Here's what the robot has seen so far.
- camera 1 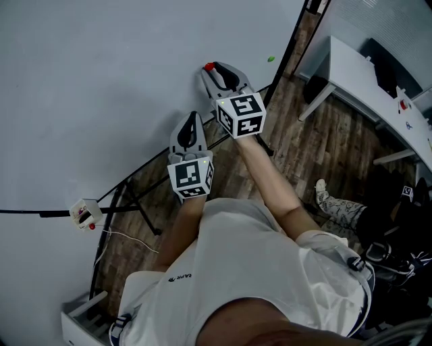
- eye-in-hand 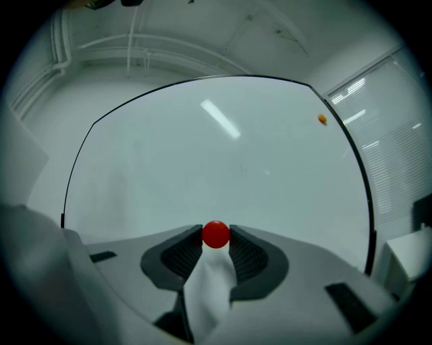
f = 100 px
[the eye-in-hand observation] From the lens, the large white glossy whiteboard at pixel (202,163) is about 170 millimeters away.
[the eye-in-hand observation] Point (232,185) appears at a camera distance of 152 millimeters.
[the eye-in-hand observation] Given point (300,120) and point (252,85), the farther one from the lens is point (252,85).
